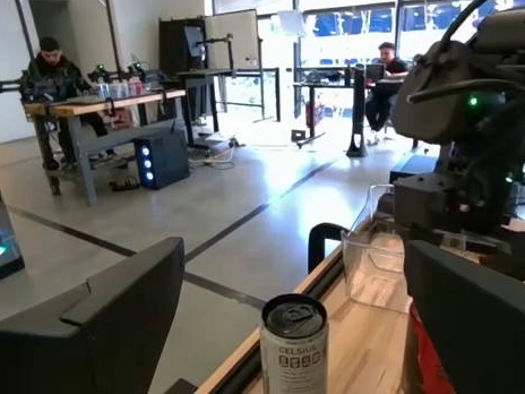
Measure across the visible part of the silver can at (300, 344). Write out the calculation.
Actual size ≈ 5.3 cm
Opposite edges: (260, 344), (327, 344)
Size in pixels = 327 − 260 = 67 px
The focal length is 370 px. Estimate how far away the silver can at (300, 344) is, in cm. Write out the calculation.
Distance = focal length × actual size / size in pixels = 370 × 5.3 / 67 = 29.3 cm
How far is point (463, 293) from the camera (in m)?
0.081
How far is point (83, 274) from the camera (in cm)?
215.4
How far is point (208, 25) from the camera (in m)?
4.356
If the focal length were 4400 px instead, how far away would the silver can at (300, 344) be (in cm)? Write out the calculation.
Distance = focal length × actual size / size in pixels = 4400 × 5.3 / 67 = 348.1 cm
